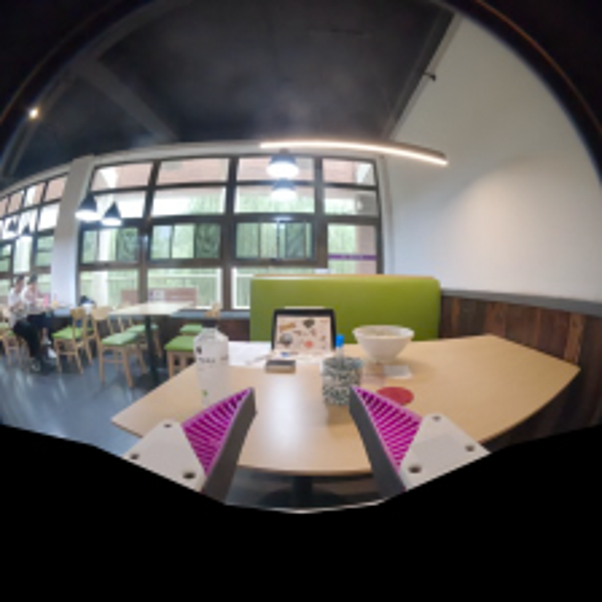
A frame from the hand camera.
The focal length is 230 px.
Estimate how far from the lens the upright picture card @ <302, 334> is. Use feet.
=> I'd estimate 3.0ft.
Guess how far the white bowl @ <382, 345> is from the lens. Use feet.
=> It's roughly 2.2ft from the lens.
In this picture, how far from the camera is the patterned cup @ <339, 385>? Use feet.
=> Roughly 1.5ft.
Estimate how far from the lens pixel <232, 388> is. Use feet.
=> 1.7ft or so.
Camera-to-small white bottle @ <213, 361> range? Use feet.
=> Roughly 1.3ft from the viewpoint.
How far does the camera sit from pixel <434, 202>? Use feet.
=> Its depth is about 6.1ft.
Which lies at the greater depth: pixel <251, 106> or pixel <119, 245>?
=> That would be pixel <119, 245>.
